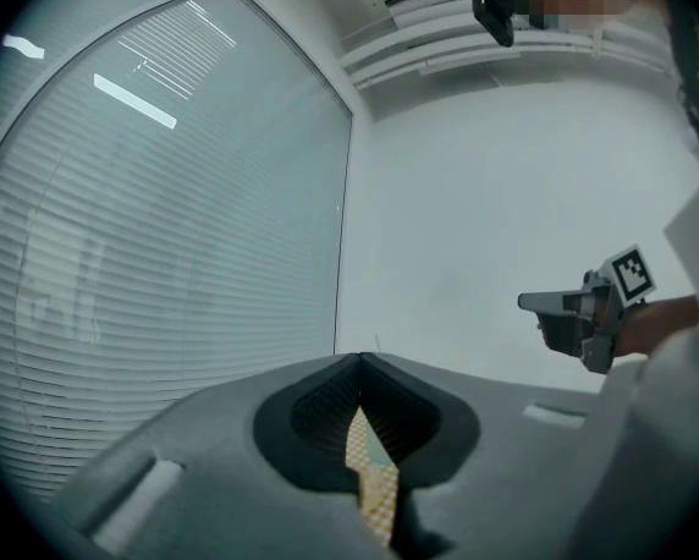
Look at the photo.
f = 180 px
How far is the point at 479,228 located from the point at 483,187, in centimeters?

24.5cm

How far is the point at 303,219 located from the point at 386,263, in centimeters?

54.0cm

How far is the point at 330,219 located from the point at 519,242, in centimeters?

89.8cm

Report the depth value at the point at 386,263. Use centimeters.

101.3cm

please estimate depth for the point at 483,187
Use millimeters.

767mm

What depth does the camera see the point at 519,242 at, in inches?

25.6in

